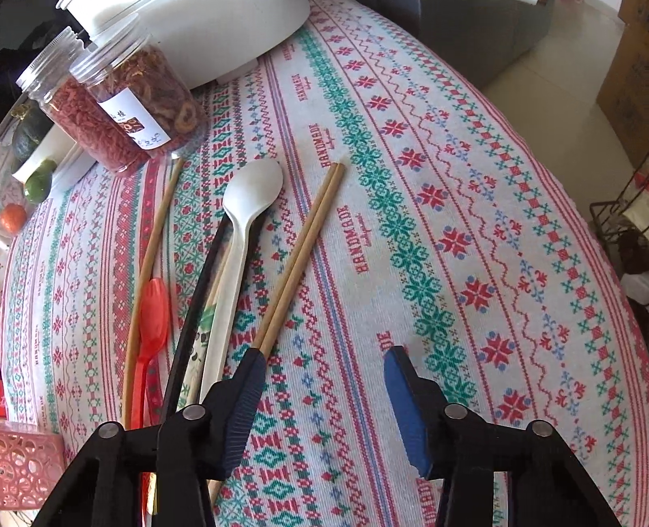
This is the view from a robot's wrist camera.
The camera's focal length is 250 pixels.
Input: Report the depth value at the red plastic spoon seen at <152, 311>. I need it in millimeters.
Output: Close to 158 mm.
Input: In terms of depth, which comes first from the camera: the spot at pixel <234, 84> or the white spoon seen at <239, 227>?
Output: The white spoon seen at <239, 227>, I think.
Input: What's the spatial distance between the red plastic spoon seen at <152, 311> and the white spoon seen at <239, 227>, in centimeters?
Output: They're about 7.5 cm apart.
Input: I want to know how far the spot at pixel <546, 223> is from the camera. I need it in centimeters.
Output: Estimated at 13.1 cm.
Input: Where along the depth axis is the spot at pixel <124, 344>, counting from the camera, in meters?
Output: Estimated at 0.163 m.
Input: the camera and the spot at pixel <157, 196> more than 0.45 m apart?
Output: No.
